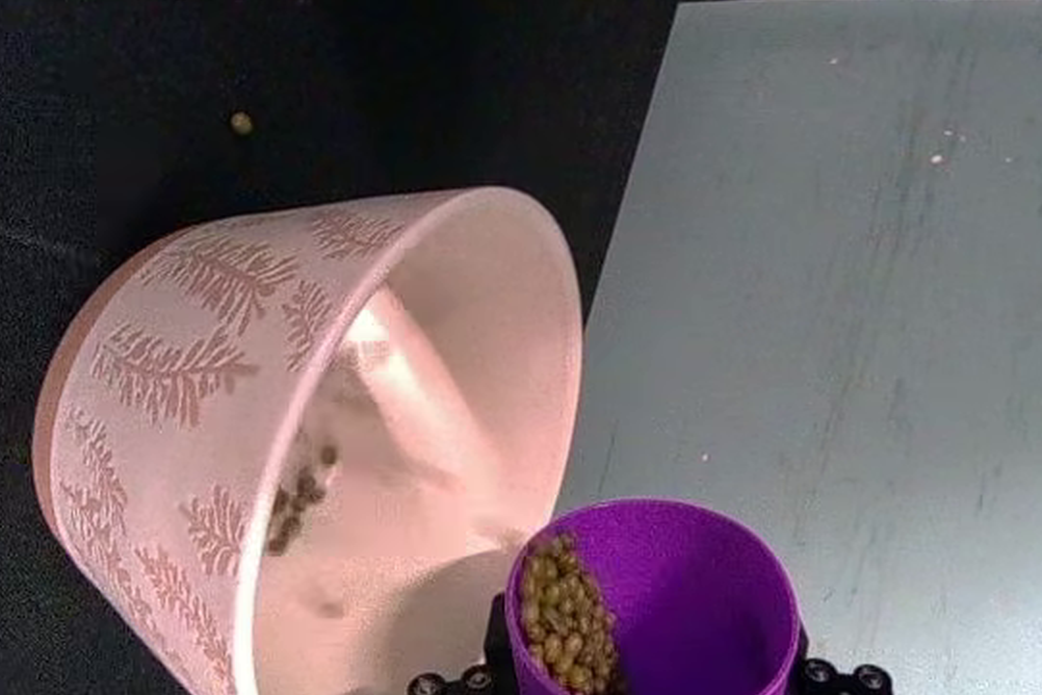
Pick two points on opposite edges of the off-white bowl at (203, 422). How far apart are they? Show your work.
Real size: about 12.4 cm
Opposite edges: (135, 634), (556, 224)
Size in the image = sqrt((556 - 135)^2 + (634 - 224)^2) = 588 px
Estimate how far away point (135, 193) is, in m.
0.168
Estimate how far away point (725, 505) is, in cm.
69.8
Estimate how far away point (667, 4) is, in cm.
45.3
